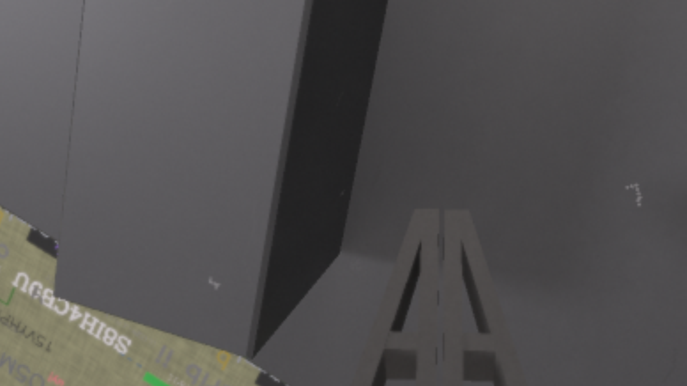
**Question:** What is the distance that the fingertips are from the surface at (562, 179)? Roughly is fine.
**Answer:** 4 centimetres.

**Question:** Please report the left/right offset of the box near (218, 92) from the gripper. Roughly is fine.
**Answer:** Left by 3 centimetres.

**Question:** left/right distance from the fingertips to the surface at (540, 193)
Roughly is fine.
**Answer:** Right by 2 centimetres.

**Question:** How far forward until the jaws are level with the surface at (540, 193)? Roughly is fine.
**Answer:** 2 centimetres.

